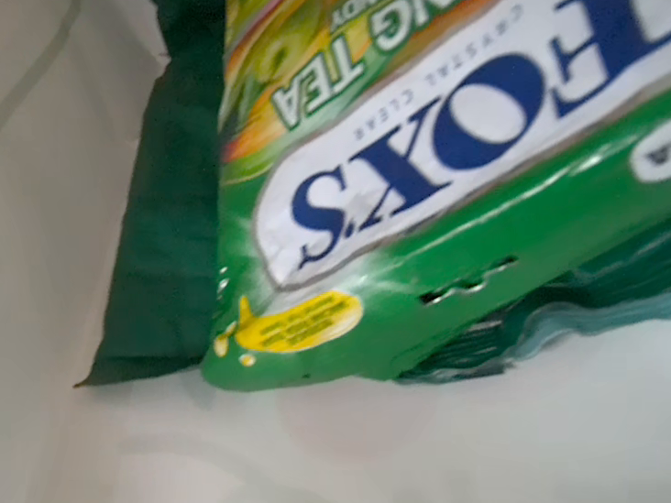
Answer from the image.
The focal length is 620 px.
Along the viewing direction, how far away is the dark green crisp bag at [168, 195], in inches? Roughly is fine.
7 inches.
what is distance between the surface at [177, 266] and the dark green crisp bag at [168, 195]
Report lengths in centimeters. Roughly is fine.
3 centimeters.
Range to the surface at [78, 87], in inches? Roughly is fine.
8 inches.
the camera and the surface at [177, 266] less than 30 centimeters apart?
Yes.
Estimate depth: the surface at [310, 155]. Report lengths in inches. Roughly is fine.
6 inches.
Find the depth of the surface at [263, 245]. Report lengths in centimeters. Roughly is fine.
14 centimeters.
